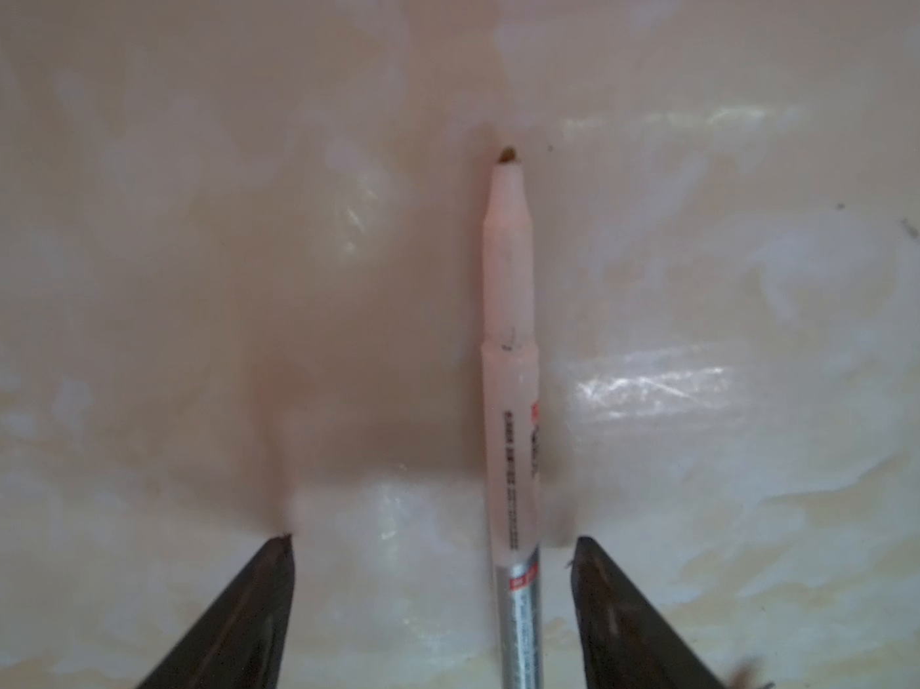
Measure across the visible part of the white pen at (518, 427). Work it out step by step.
Real size ~ 1.0 cm
Edges: (485, 429), (536, 427)
Size in pixels = sqrt((536 - 485)**2 + (429 - 427)**2) = 51 px
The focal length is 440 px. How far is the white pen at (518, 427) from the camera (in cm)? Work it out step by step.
Distance from the camera = focal length * real size / size in pixels = 440 * 1.0 / 51 = 8.6 cm
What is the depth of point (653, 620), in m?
0.069
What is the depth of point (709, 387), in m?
0.086
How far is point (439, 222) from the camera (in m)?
0.077
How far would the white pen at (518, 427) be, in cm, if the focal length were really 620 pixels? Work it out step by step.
Distance from the camera = focal length * real size / size in pixels = 620 * 1.0 / 51 = 12.2 cm
